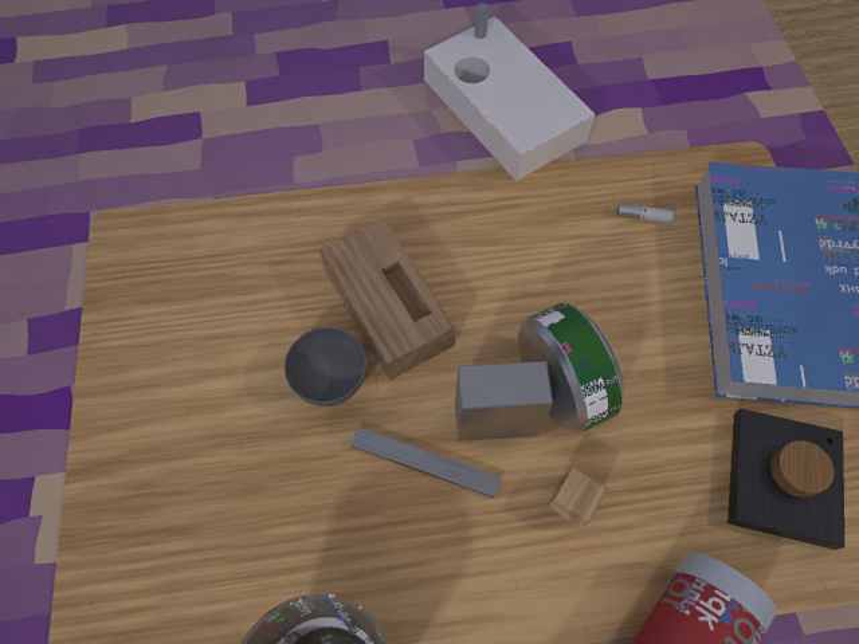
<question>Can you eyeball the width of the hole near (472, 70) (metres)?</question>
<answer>around 0.032 metres</answer>
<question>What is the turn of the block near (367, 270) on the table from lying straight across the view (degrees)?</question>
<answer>around 60°</answer>
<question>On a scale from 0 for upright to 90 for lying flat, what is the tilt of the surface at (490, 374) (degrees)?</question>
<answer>around 90°</answer>
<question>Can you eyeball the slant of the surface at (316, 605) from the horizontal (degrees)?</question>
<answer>around 78°</answer>
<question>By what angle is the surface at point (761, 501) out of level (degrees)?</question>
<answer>around 0°</answer>
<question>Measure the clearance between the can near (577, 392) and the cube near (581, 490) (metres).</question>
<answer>around 0.022 metres</answer>
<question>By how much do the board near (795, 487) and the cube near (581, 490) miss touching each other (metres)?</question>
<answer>around 0.086 metres</answer>
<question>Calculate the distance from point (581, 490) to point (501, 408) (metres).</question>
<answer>around 0.080 metres</answer>
